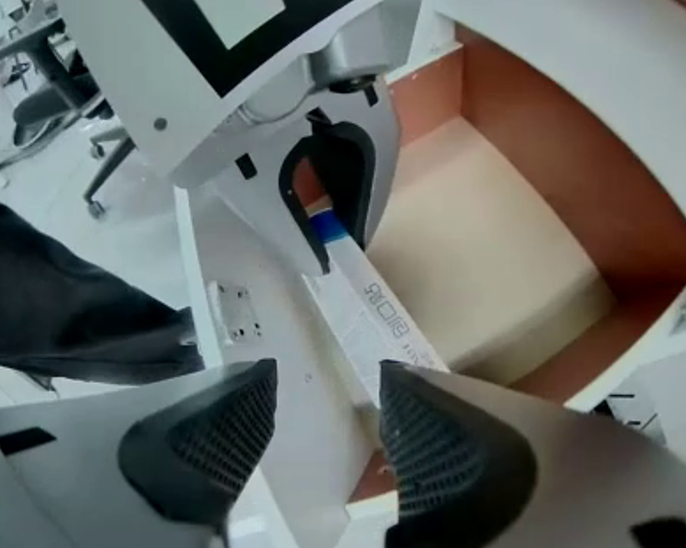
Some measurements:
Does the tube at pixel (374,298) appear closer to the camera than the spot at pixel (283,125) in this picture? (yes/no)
no

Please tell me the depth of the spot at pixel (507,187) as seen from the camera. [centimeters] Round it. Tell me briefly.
The camera is separated from the spot at pixel (507,187) by 28 centimeters.

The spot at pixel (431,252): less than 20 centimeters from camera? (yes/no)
no

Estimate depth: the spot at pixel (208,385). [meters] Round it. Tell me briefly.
In camera coordinates, the spot at pixel (208,385) has a depth of 0.07 meters.

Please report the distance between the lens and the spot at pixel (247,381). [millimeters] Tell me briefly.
The spot at pixel (247,381) lies at roughly 75 millimeters from the camera.

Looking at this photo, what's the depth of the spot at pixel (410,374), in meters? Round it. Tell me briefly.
The estimated depth of the spot at pixel (410,374) from the camera is 0.08 meters.

